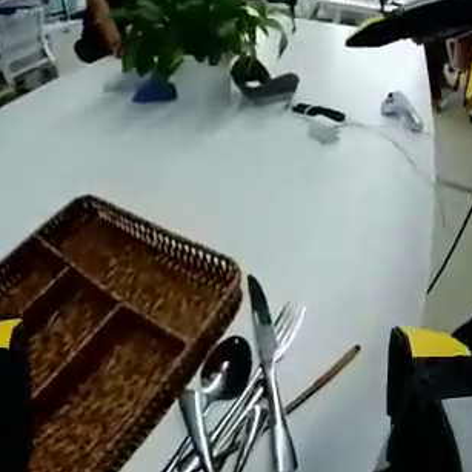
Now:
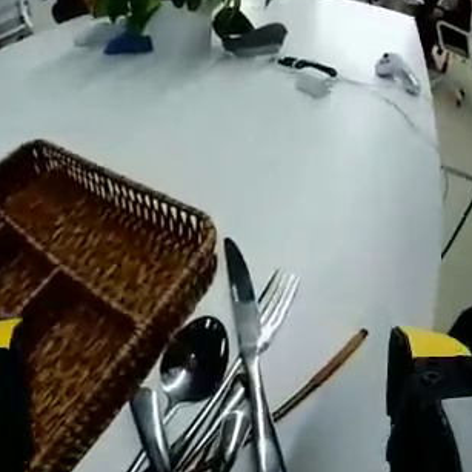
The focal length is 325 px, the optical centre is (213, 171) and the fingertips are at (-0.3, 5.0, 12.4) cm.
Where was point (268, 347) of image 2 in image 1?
[282, 359]
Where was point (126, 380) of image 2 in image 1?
[176, 384]
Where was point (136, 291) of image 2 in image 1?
[180, 318]
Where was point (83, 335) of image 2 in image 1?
[139, 353]
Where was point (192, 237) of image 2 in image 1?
[223, 276]
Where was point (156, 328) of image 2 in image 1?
[199, 346]
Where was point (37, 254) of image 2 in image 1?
[100, 292]
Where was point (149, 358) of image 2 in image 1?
[193, 368]
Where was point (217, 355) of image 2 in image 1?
[245, 365]
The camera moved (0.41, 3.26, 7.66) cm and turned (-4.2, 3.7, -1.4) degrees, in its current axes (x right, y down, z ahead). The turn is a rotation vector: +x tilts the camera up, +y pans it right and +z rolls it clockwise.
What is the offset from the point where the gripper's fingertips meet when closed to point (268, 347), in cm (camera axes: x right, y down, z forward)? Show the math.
Same point in image 1: (282, 359)
Lens distortion: too large to triangulate
Estimated depth ≈ 21.8 cm
Right of the camera ≈ 4.2 cm
Down from the camera ≈ 13.3 cm
From the fingertips = (right, down, depth) − fingertips = (4.2, 13.3, 21.8) − (-0.3, 5.0, 12.4) = (4.5, 8.3, 9.4) cm
Between the fingers? no
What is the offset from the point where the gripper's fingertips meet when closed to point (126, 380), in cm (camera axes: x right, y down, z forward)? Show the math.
Same point in image 1: (176, 384)
Lens distortion: too large to triangulate
Estimated depth ≈ 17.5 cm
Right of the camera ≈ -5.7 cm
Down from the camera ≈ 13.6 cm
From the fingertips = (right, down, depth) − fingertips = (-5.7, 13.6, 17.5) − (-0.3, 5.0, 12.4) = (-5.4, 8.6, 5.1) cm
Between the fingers? no
